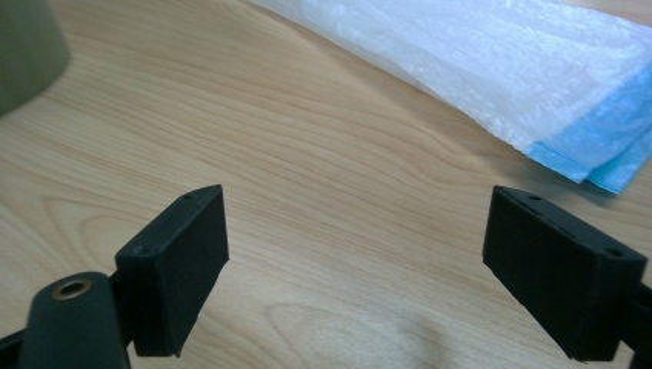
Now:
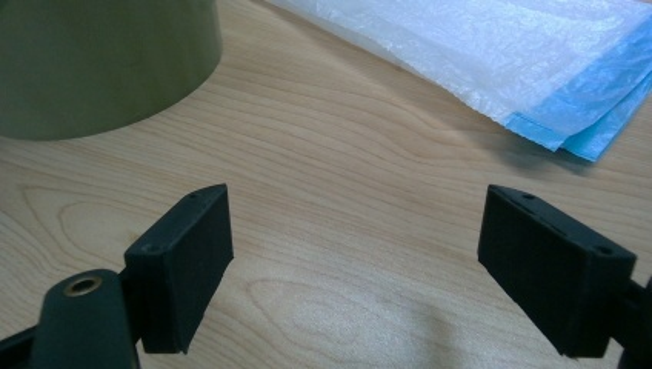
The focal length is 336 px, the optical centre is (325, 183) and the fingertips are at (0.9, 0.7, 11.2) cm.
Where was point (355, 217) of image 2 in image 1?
[376, 242]
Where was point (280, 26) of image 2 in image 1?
[301, 44]
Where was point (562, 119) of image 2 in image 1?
[584, 149]
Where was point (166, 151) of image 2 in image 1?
[187, 167]
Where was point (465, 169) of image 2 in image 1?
[485, 197]
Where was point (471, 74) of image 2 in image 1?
[492, 100]
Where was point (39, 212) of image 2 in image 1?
[61, 225]
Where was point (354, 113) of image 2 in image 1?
[374, 134]
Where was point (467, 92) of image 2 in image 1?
[488, 119]
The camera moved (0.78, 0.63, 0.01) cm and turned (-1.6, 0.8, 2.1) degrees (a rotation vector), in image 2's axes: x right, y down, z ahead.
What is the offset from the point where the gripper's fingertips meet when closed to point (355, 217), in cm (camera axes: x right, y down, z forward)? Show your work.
In image 1: (376, 242)
Lens distortion: small
With the camera's turn undone = (376, 242) rotated by (1.6, -0.8, -2.1) degrees = (373, 230)
Disparity in x = 373 - 355 = 18 px
Pixels from centre = 373 - 325 = 48 px
Depth = (focal length * move right - pixels from centre * move ahead) / disparity = (336 * 0.78 - 48 * 0.01) / 18 = (262.08 - 0.48) / 18 = 261.6 / 18 = 14.5 cm
Right of the camera = (x - centre x) * depth / focal length = (355 - 325) * 14.5 / 336 = 1.3 cm
Down from the camera = (y - centre y) * depth / focal length = (217 - 183) * 14.5 / 336 = 1.5 cm
From the fingertips = (right, down, depth) - fingertips = (1.3, 1.5, 14.5) - (0.9, 0.7, 11.2) = (0.4, 0.8, 3.3) cm
Between the fingers? no
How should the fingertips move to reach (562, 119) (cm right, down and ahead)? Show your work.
In image 1: (584, 149)
Lens distortion: small
With the camera's turn undone = (584, 149) rotated by (1.6, -0.8, -2.1) degrees = (576, 131)
Disparity in x = 576 - 562 = 14 px
Pixels from centre = 576 - 325 = 251 px
Depth = (focal length * move right - pixels from centre * move ahead) / disparity = (336 * 0.78 - 251 * 0.01) / 14 = (262.08 - 2.51) / 14 = 259.57 / 14 = 18.5 cm
Right of the camera: about 13.2 cm
Down from the camera: about -3.6 cm
From the fingertips = (right, down, depth) - fingertips = (13.2, -3.6, 18.5) - (0.9, 0.7, 11.2) = (12.3, -4.3, 7.3) cm
Between the fingers? no
